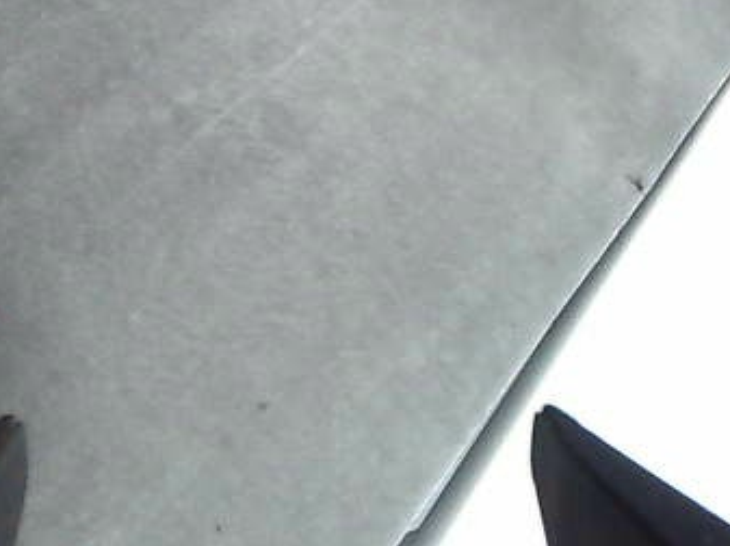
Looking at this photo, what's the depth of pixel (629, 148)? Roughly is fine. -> 18 inches
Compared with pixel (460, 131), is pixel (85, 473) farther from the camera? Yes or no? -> No
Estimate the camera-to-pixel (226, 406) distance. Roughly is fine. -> 12 inches
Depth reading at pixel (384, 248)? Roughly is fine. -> 14 inches
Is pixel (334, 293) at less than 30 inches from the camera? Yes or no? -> Yes
